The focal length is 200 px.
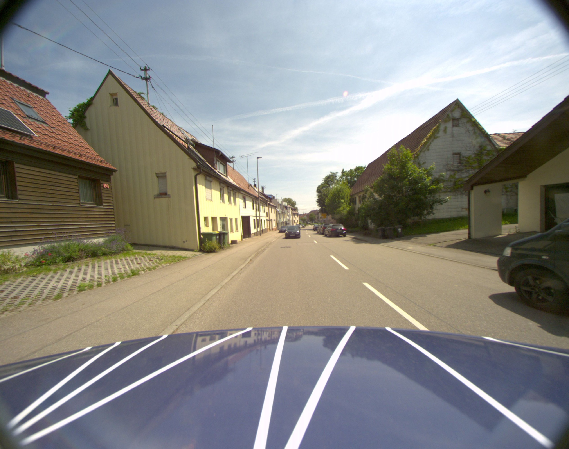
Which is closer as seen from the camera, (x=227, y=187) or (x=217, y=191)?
(x=217, y=191)

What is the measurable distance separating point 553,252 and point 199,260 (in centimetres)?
966

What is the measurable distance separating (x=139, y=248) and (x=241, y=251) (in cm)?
514

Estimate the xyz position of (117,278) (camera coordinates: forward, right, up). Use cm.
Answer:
(562, -474, -147)

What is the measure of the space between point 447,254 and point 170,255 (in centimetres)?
1251

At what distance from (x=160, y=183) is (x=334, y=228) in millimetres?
16294

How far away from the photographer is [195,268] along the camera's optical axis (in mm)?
7122

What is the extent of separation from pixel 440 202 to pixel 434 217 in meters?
2.18

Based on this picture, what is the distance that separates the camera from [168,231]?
10.2m

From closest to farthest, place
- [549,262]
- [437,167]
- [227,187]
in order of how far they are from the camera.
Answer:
[549,262], [227,187], [437,167]

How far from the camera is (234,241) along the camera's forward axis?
15.2 meters

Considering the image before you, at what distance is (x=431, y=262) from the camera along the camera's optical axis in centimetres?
810

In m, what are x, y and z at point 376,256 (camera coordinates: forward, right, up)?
(9.67, 4.38, -1.43)

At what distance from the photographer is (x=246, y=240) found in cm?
2017

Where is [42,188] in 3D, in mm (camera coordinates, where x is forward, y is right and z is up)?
(6092, -7422, 1159)

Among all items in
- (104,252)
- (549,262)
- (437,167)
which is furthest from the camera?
(437,167)

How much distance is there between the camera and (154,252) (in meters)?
9.63

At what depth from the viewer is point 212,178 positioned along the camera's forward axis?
12.3 metres

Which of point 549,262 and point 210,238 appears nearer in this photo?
point 549,262

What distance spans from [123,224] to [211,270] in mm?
6843

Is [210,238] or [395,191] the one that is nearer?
[210,238]

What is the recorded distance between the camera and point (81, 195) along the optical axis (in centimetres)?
794

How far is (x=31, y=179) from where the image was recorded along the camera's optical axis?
5.85 metres
